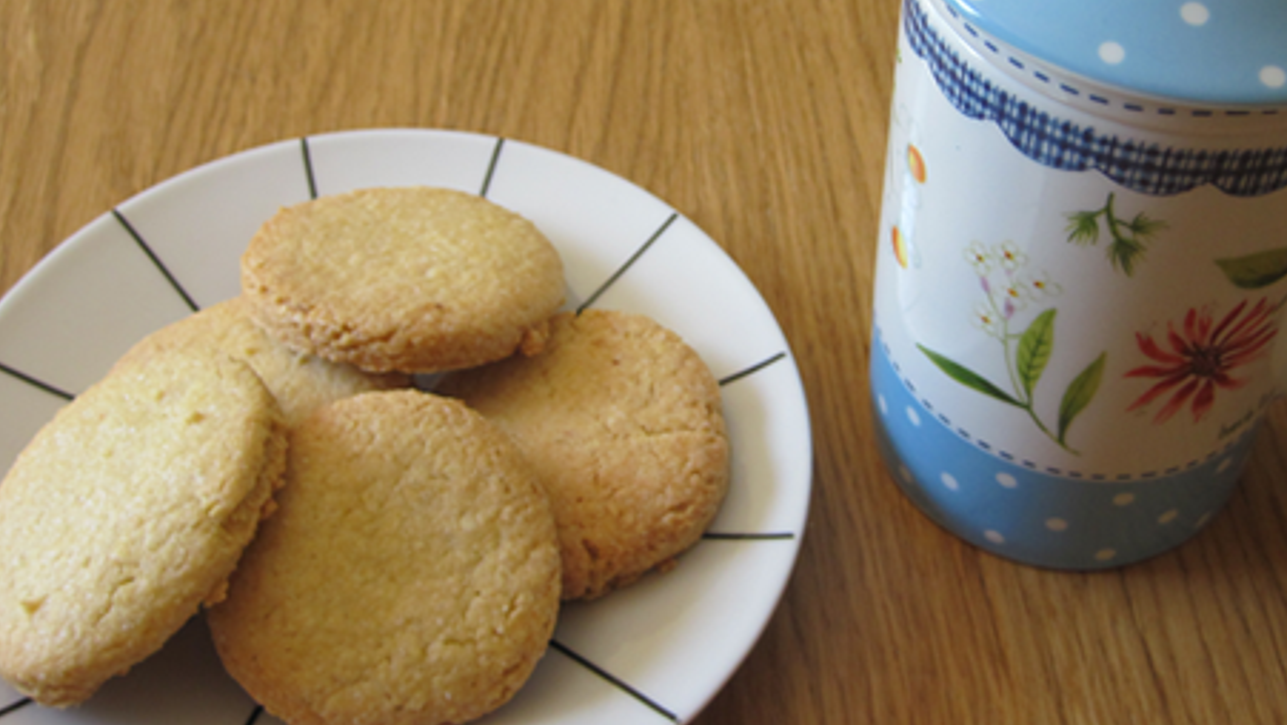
Q1. distance from camera to the cookie located at x=395, y=575? Give it in inches.
A1. 13.6

Q2. Distance of the mug body from camera < 20 in?
A2. Yes.

Q3. Does the white plate located at x=186, y=706 sit beyond the 10 in mark from the camera?
A3. Yes.

Q4. does the stack of cookie located at x=352, y=475 sit further than 10 in away from the lens
A4. Yes.

Q5. What's the range from the camera to pixel x=363, y=503? Give it in inches.
A5. 13.7

Q6. Measure how far the stack of cookie located at x=352, y=475 and pixel x=1274, y=204 are from each other. Give it in inches.
A6. 6.5

